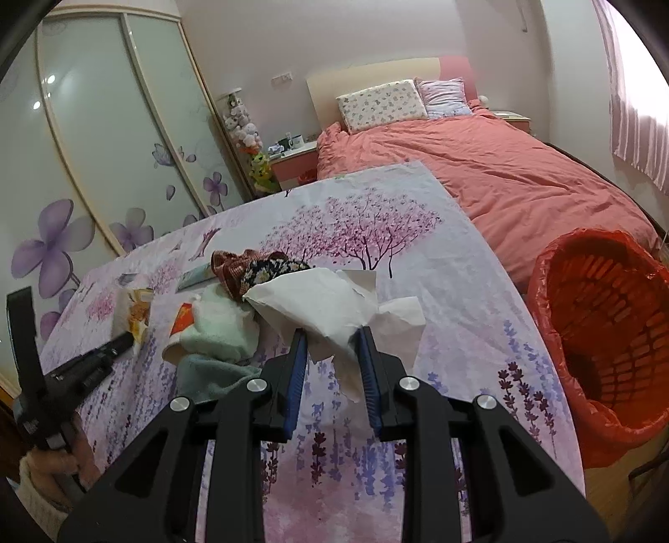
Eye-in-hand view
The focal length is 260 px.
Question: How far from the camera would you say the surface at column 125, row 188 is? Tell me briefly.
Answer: Roughly 94.2 centimetres from the viewpoint.

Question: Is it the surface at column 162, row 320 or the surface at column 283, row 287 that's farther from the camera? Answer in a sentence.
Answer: It's the surface at column 162, row 320.

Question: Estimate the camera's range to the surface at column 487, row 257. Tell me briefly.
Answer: About 23.0 centimetres from the camera.

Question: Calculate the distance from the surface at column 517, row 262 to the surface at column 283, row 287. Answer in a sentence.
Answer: I get 61.7 centimetres.

